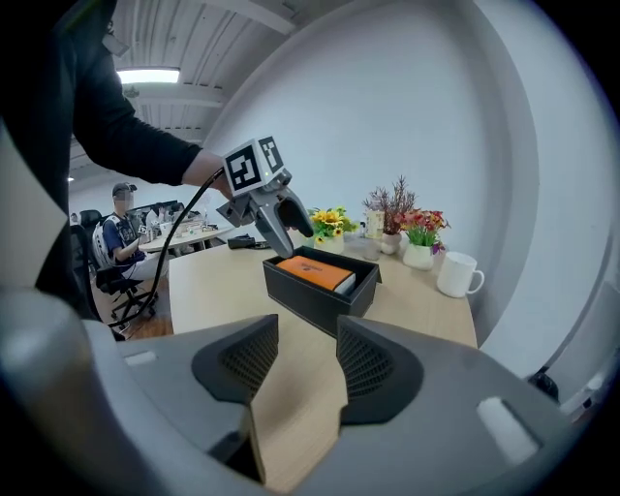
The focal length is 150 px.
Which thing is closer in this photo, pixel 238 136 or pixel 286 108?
pixel 286 108

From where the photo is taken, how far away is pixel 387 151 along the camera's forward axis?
2.384ft

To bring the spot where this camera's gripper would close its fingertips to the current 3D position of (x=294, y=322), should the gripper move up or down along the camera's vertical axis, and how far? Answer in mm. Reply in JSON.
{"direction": "down", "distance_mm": 93}

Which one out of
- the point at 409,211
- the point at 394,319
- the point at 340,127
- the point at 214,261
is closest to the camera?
the point at 394,319

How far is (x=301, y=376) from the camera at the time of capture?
157 mm

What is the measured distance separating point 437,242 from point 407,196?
0.20 metres

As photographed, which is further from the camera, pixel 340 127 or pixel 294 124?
pixel 294 124

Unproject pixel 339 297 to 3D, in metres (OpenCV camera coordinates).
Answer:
(0.039, 0.072, 0.189)

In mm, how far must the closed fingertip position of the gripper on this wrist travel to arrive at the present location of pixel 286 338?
158

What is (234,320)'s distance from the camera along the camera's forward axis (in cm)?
25.6

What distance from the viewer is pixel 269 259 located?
31.5 centimetres

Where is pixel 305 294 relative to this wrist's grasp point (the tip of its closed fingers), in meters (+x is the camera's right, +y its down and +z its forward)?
(-0.001, 0.030, 0.125)

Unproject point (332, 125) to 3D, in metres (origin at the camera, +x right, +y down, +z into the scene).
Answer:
(0.163, -0.868, 0.889)

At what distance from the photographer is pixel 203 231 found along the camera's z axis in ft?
3.80

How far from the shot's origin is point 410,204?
0.46 meters

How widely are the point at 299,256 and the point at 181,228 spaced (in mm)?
1422

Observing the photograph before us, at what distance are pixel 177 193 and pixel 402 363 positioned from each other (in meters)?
5.57

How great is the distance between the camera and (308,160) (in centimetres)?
113.0

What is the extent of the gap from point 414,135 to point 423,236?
64.4 centimetres

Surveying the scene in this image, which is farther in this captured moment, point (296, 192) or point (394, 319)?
point (296, 192)

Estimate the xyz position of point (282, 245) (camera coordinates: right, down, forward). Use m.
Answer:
(-0.042, 0.002, 0.215)

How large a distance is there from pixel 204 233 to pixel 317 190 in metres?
1.01

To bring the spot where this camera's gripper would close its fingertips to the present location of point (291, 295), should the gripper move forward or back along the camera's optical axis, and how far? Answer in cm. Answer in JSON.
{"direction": "forward", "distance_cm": 15.7}

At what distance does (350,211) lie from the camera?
1.02 meters

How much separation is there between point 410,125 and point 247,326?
1.06m

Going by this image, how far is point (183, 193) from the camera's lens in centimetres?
352.6

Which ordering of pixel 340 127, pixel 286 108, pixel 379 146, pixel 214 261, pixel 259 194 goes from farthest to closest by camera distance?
pixel 286 108 → pixel 340 127 → pixel 379 146 → pixel 214 261 → pixel 259 194
